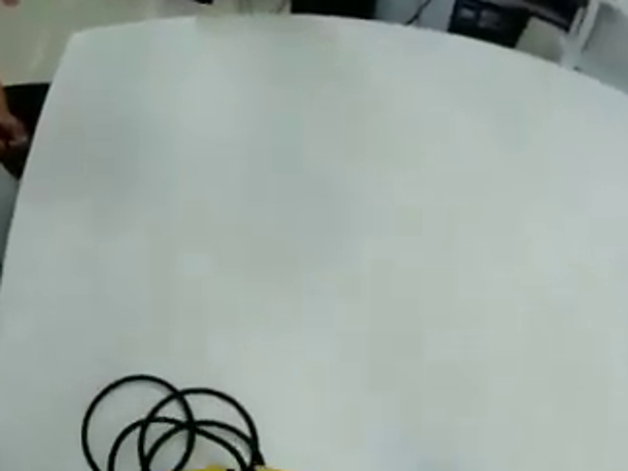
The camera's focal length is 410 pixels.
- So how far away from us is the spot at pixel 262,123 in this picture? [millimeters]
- approximately 271 mm
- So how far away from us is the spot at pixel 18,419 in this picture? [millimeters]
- approximately 113 mm
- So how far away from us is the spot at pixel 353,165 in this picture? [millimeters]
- approximately 255 mm
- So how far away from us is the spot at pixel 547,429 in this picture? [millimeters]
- approximately 155 mm
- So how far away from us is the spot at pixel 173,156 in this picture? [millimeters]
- approximately 231 mm
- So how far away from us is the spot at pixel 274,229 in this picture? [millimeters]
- approximately 204 mm
